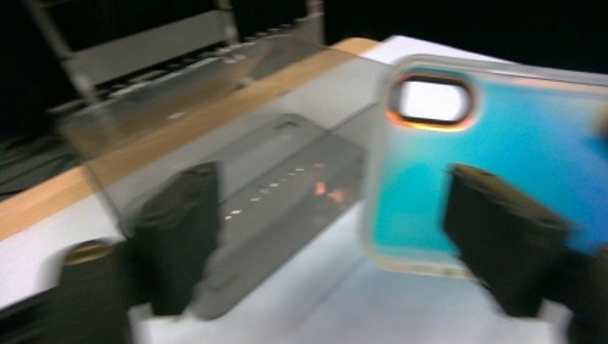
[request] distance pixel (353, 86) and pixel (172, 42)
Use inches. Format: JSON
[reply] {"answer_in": 62.7}
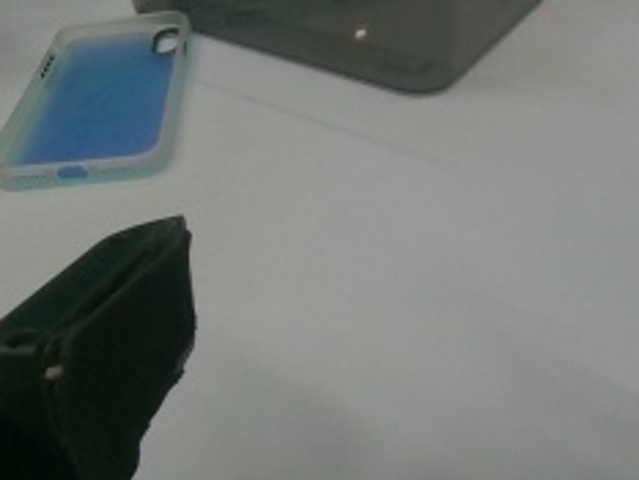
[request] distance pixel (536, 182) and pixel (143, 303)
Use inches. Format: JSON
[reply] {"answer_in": 7.7}
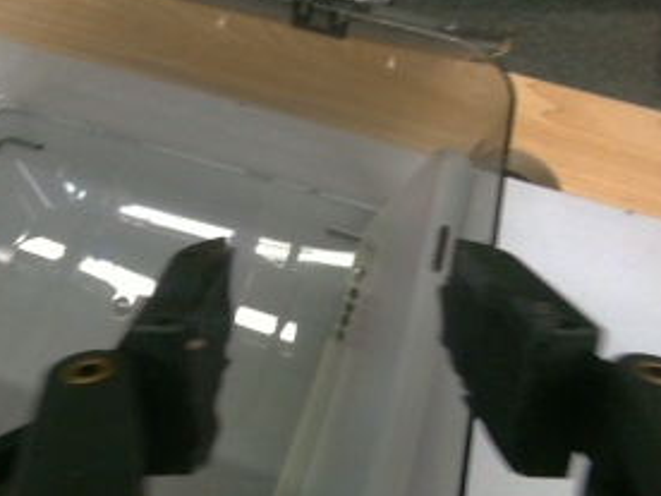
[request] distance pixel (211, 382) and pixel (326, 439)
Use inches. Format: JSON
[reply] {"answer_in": 5.0}
